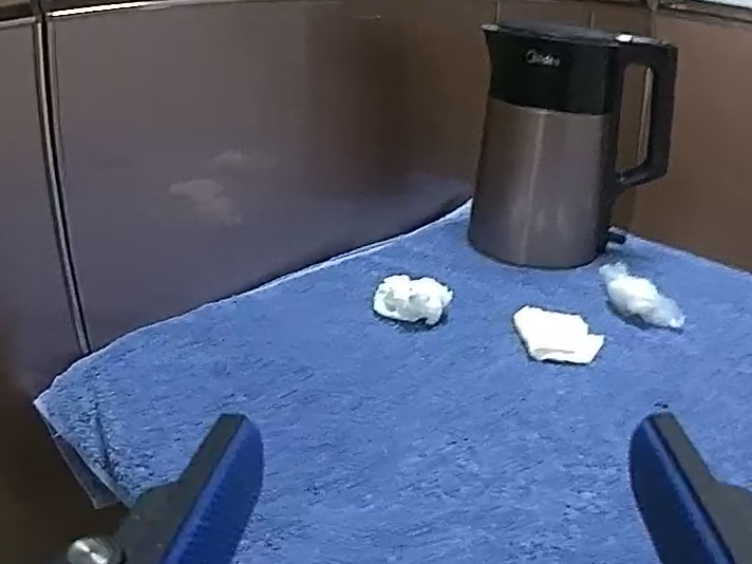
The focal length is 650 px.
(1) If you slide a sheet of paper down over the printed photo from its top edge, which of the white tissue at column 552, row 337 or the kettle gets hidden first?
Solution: the kettle
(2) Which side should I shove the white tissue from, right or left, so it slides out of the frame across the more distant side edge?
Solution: right
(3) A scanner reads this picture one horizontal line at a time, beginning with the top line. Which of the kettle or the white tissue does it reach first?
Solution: the kettle
